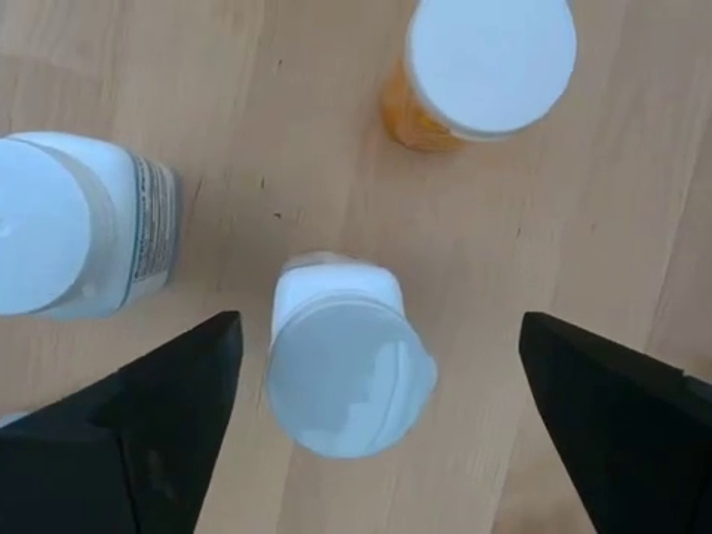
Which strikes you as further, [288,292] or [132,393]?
[288,292]

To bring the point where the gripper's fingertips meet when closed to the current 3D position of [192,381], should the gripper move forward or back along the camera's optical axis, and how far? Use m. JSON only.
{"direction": "back", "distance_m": 0.025}

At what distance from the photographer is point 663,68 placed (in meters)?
0.21

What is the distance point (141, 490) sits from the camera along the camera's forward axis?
70 mm

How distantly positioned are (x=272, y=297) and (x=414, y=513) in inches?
4.38

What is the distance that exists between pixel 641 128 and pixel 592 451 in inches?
6.77

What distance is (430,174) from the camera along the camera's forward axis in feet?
0.65

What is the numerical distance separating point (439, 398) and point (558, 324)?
0.352 feet

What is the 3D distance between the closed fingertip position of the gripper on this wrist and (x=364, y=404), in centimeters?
1.4

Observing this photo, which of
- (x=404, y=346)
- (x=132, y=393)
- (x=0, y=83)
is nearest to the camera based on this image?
(x=132, y=393)

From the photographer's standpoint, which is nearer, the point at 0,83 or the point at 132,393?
the point at 132,393

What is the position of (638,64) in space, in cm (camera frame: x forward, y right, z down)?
(20.7, 11.9, -8.5)

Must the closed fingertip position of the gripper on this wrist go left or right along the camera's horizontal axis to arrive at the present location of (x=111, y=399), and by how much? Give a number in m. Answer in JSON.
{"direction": "left", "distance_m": 0.041}

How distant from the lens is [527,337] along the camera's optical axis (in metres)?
0.11

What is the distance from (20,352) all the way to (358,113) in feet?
0.53

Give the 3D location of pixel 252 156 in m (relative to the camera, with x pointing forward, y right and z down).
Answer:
(0.187, -0.041, -0.043)

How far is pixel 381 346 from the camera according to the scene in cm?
11.1

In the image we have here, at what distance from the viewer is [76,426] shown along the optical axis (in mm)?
60

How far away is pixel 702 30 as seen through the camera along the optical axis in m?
0.21

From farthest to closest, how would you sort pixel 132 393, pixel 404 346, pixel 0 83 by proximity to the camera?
pixel 0 83, pixel 404 346, pixel 132 393

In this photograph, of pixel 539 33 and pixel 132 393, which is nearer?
pixel 132 393

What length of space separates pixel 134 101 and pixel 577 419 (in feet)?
0.59

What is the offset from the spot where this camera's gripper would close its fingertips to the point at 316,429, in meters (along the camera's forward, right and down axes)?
(0.002, -0.015, 0.019)

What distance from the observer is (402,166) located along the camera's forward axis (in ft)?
0.64

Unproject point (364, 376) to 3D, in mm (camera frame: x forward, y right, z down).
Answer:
(111, 2, 25)

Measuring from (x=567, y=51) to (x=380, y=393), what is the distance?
105mm

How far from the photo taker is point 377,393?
111mm
